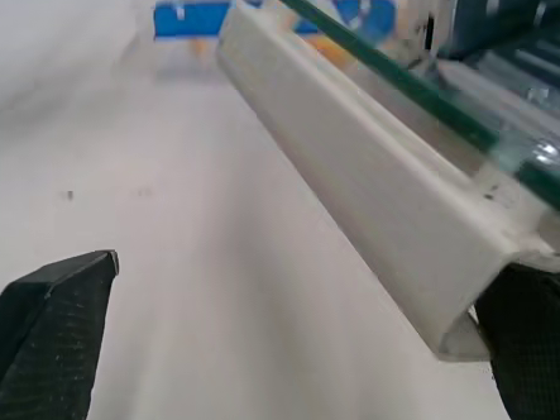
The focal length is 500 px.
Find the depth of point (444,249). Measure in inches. Approximately 3.1 in.
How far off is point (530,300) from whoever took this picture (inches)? Approximately 3.0 in.
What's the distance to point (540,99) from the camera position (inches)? Approximately 9.3 in.
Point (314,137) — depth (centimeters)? Approximately 11.1 cm.
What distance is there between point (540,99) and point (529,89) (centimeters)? Approximately 1.0 cm.
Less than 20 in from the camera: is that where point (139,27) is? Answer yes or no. Yes.
